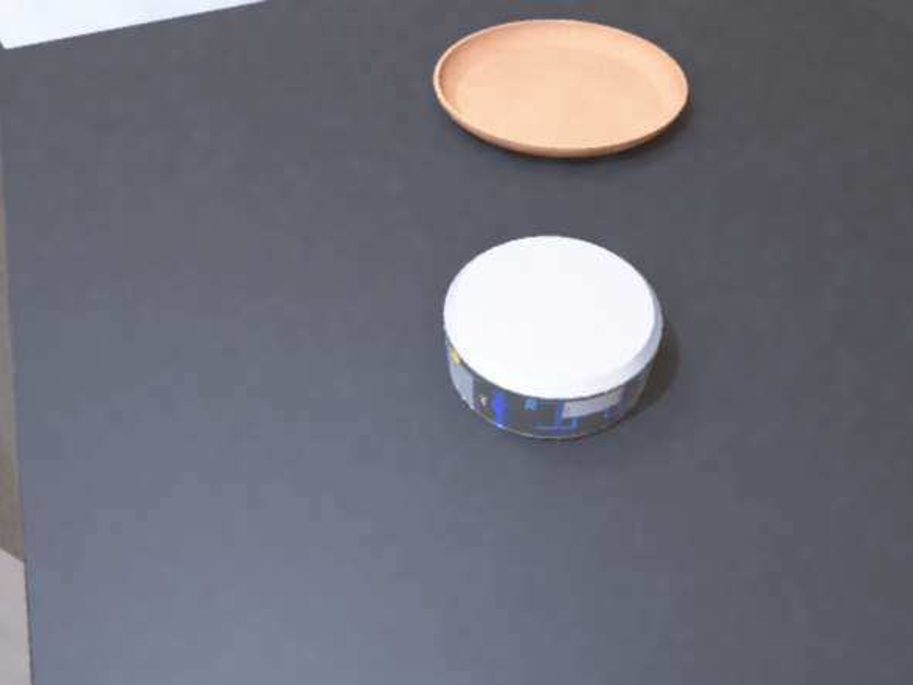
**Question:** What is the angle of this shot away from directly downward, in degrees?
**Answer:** 40

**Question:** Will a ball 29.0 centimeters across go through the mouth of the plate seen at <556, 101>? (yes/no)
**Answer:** No

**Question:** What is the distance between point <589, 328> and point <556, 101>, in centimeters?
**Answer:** 21.9

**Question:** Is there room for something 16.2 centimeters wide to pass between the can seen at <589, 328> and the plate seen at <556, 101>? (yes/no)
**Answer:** No

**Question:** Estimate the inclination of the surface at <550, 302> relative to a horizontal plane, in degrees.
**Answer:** 0

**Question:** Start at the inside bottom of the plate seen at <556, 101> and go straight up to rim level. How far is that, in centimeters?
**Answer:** 1.2

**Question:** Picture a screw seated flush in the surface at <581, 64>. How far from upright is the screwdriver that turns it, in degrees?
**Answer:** 0

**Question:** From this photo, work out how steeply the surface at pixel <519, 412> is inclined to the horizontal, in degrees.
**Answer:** 90

